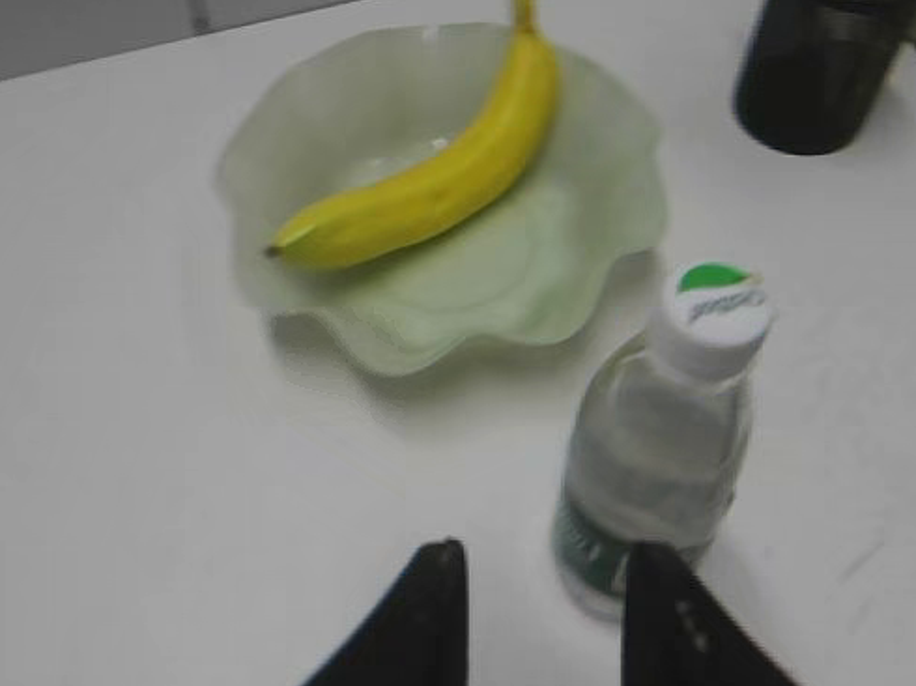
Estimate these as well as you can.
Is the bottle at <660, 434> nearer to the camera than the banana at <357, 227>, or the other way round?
The bottle.
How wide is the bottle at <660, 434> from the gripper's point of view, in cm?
5.4cm.
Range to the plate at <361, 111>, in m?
0.492m.
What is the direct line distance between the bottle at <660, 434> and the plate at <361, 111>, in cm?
29.7cm.
